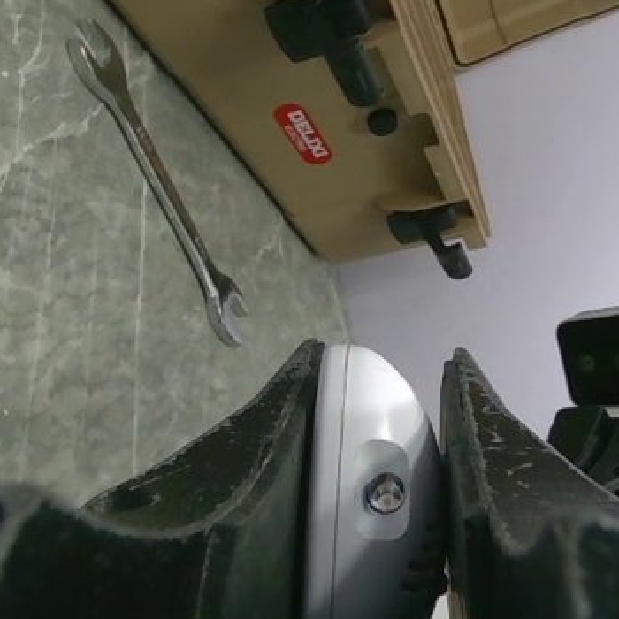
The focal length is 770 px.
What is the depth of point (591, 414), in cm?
30.5
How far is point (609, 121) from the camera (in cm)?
85.1
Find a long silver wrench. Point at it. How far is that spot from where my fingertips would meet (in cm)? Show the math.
Where the fingertips would meet: pixel (392, 360), depth ≈ 14.9 cm
Long silver wrench: pixel (91, 45), depth ≈ 44.3 cm
Ahead = object depth − fingertip depth = 44.3 − 14.9 = 29.4 cm
Right of the fingertips ≈ -18.8 cm
Down from the fingertips ≈ -14.9 cm
Distance = √(ahead² + right² + down²) = √(29.4² + (-18.8)² + (-14.9)²) = 37.9 cm
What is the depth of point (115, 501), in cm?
7.5
